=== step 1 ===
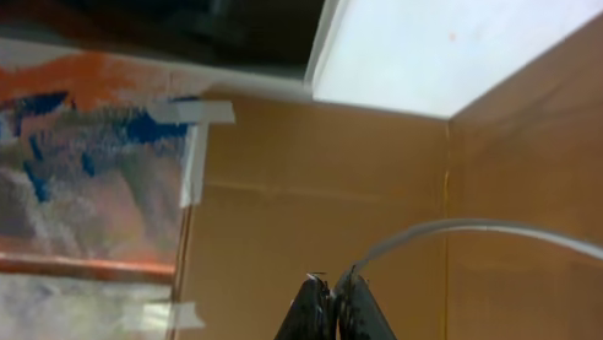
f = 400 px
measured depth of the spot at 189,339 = 817 mm
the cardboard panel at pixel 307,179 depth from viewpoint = 907 mm
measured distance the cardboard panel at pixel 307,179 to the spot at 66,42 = 623 mm
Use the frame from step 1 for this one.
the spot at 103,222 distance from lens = 846 mm
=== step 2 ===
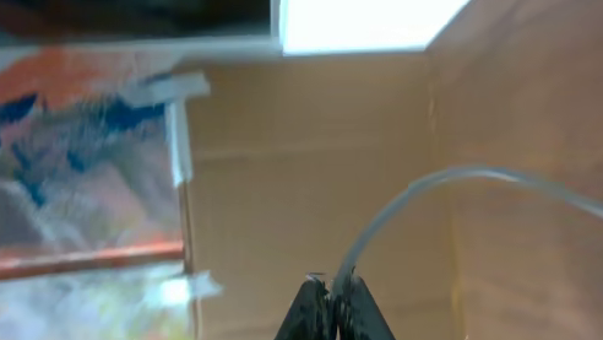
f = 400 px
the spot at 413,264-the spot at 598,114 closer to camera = the spot at 598,114
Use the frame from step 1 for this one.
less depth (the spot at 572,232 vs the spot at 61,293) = the spot at 572,232
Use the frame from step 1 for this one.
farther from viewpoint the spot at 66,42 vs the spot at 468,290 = the spot at 66,42
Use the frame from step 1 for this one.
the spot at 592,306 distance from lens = 493 mm
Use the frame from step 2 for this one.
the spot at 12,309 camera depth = 834 mm
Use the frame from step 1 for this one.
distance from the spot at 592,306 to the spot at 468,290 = 314 mm
